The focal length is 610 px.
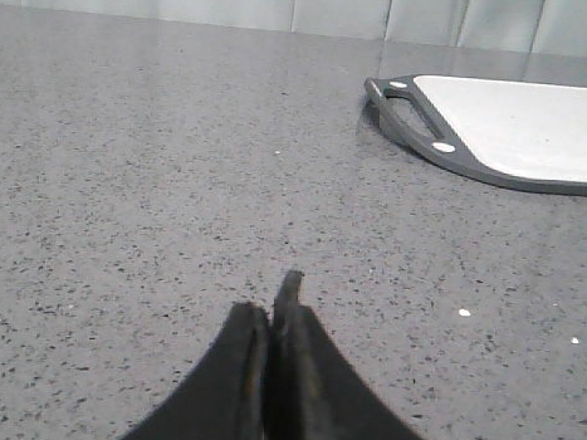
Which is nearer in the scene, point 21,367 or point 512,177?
point 21,367

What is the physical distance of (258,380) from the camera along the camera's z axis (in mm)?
99

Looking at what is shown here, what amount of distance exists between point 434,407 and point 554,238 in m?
0.16

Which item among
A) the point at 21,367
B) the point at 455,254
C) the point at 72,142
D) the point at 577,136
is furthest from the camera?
the point at 577,136

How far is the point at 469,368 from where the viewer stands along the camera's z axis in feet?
0.76

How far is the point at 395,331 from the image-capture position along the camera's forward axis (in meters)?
0.25

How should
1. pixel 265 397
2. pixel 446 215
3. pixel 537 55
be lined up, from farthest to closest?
pixel 537 55
pixel 446 215
pixel 265 397

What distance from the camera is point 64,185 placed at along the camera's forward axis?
32.6cm

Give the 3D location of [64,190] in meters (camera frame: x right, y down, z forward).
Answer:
(-0.120, -0.015, 0.321)

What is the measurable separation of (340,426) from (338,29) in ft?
2.36

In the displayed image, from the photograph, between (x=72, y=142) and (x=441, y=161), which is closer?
(x=72, y=142)

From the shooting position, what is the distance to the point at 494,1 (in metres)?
0.75

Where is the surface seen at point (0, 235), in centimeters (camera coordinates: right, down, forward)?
(-13.2, 0.7, 27.6)

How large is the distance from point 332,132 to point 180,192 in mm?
151

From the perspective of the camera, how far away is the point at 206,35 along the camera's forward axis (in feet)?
2.23

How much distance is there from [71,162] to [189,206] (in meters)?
0.08

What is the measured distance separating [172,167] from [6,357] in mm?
171

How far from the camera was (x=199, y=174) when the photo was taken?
35.7 cm

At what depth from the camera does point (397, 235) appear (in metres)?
0.32

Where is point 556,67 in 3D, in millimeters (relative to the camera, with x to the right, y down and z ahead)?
(302, -176, 719)

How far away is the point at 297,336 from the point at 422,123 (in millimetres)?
394

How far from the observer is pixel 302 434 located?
0.08m

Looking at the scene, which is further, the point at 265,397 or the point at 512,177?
the point at 512,177
